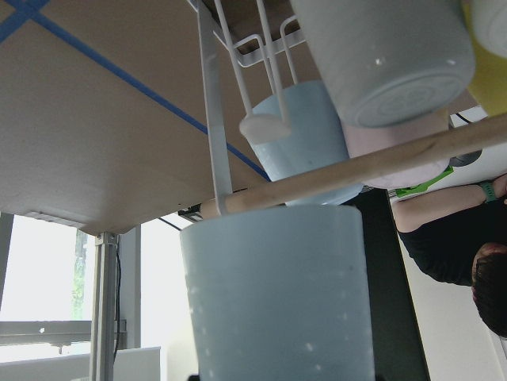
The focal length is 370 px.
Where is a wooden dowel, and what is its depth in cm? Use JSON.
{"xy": [465, 139], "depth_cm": 16.9}
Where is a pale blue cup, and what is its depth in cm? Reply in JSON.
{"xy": [314, 146], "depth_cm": 25.0}
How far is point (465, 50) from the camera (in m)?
0.136
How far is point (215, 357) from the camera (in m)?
0.106
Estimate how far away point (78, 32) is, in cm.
29.6
